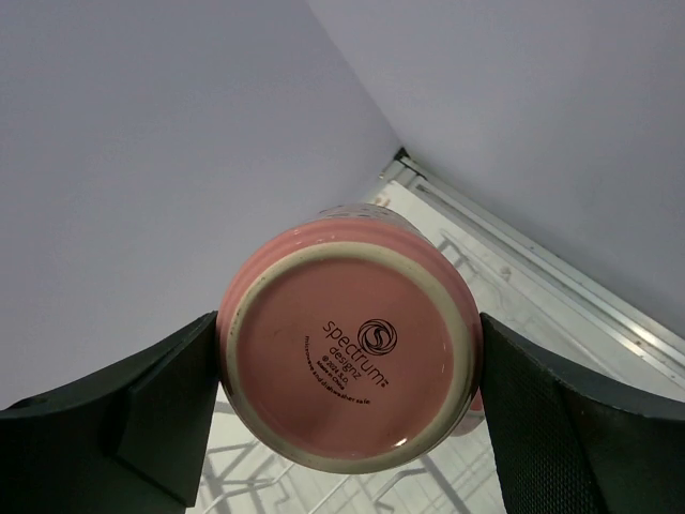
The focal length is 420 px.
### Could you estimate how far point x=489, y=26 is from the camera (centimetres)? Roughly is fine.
In camera coordinates, point x=489, y=26 has a depth of 28 centimetres.

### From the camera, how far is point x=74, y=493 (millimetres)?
The distance from the camera to point x=74, y=493 is 67 millimetres.

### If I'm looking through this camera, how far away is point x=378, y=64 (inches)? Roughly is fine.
In camera coordinates, point x=378, y=64 has a depth of 19 inches.

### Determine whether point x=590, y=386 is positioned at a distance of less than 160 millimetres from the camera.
Yes

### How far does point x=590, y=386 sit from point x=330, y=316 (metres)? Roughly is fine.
Point x=590, y=386 lies at a distance from point x=330, y=316 of about 0.07 metres.

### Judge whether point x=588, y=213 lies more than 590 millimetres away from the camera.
No

